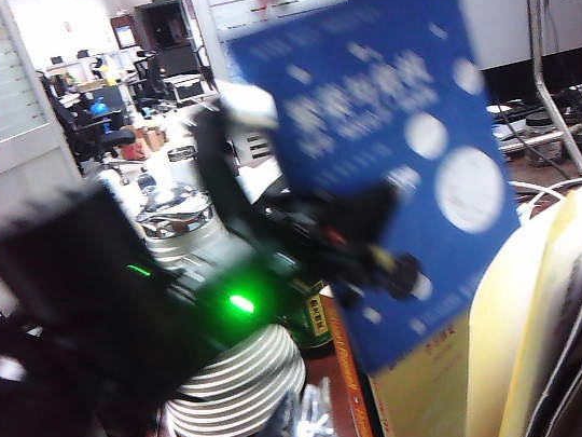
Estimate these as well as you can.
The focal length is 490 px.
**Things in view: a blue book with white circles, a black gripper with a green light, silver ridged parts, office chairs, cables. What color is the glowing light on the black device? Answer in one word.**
Green

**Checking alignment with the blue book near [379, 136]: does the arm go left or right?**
Right

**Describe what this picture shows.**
A blurry view of a cluttered office or lab shows a black robotic gripper with a green light in front of a blue book with white circles on its cover, with desks and chairs in the background.

